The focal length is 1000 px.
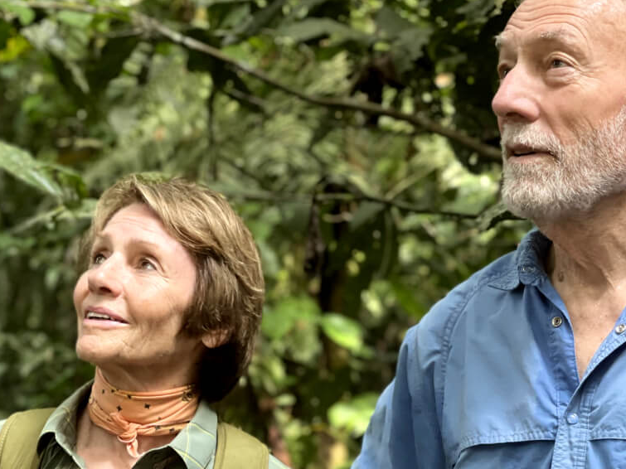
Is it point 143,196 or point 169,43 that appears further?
point 169,43

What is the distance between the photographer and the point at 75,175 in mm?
2259

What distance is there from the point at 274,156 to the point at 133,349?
191 centimetres

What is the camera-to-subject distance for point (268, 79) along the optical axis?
266cm

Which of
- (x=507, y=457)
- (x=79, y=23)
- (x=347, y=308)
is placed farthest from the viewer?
(x=347, y=308)

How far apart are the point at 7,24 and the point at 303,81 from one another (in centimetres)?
137

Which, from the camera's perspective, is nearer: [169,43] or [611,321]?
[611,321]

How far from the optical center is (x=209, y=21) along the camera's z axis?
106 inches

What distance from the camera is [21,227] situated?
2.50 meters

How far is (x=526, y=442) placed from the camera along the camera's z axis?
4.84 feet

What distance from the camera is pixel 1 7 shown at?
99.6 inches

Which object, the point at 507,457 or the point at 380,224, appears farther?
the point at 380,224

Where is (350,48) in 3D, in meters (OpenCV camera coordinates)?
(0.10, -0.49, 2.66)

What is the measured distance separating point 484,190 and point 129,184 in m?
1.50

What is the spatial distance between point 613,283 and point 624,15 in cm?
41

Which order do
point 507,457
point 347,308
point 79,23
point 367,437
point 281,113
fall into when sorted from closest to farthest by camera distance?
1. point 507,457
2. point 367,437
3. point 79,23
4. point 347,308
5. point 281,113

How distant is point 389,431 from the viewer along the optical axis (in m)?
1.71

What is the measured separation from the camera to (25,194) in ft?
19.9

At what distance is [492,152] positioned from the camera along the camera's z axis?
2.40 m

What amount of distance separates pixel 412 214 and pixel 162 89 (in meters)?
0.99

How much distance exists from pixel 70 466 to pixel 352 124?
1428 millimetres

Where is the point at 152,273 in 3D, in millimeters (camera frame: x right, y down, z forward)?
(-281, 69, 1768)

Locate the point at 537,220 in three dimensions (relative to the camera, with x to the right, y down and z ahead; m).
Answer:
(0.35, -0.02, 1.53)
